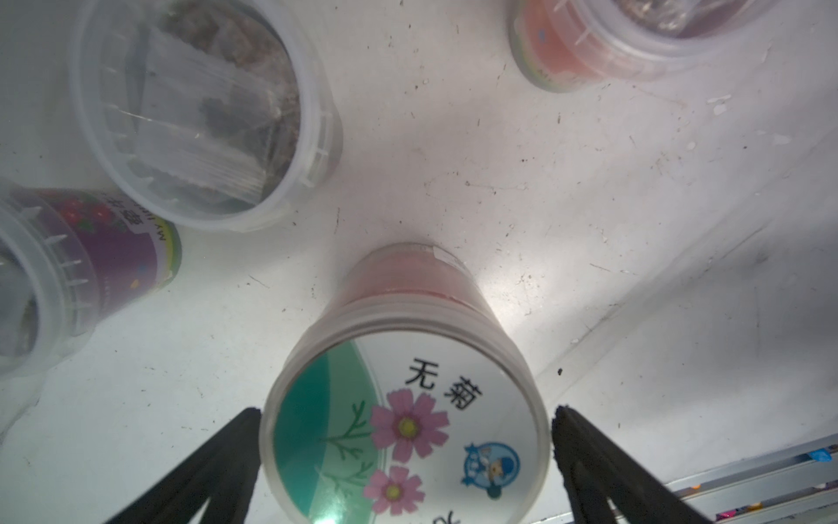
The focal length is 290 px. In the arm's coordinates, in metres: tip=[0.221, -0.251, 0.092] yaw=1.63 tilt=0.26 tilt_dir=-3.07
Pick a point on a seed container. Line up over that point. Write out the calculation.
Seed container: pixel (407, 408)
Where the gripper would land: (412, 424)
Offset right in the picture ≈ -0.001 m
Offset up in the picture ≈ 0.015 m
Picture right, in the arm's axes = (cos(yaw), sin(yaw)) = (cos(1.63), sin(1.63)) = (-0.059, 0.998)
Picture up, in the arm's axes = (-sin(yaw), cos(yaw)) = (-0.998, -0.059)
Move = offset right · picture right + offset up · picture up = -0.001 · (-0.059, 0.998) + 0.015 · (-0.998, -0.059) = (-0.015, -0.002) m
Target = tip + move = (0.221, -0.251) + (-0.015, -0.002) = (0.206, -0.253) m
Length of the move = √((-0.015)² + (-0.002)²) = 0.015 m
Lined up already (within 0.02 m)? 0.015 < 0.02, so yes
